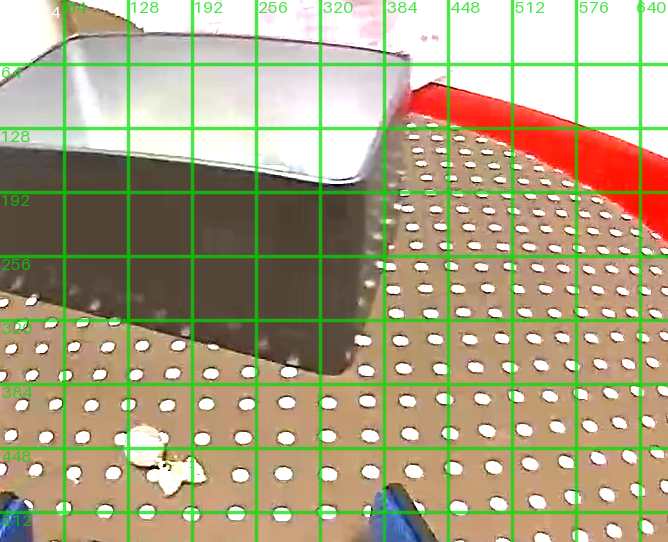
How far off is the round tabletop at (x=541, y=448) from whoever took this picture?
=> 6.5 inches.
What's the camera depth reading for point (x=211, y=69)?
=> 7.5 inches.
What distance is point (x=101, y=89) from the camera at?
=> 7.0 inches.
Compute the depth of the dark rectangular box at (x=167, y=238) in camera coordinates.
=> 6.3 inches.
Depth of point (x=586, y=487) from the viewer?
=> 6.1 inches.
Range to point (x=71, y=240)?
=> 6.8 inches.
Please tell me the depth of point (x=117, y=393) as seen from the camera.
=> 6.7 inches.
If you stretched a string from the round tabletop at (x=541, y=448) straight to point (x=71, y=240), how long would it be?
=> 6.2 inches.
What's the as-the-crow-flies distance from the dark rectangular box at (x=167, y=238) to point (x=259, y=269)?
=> 1.1 inches.
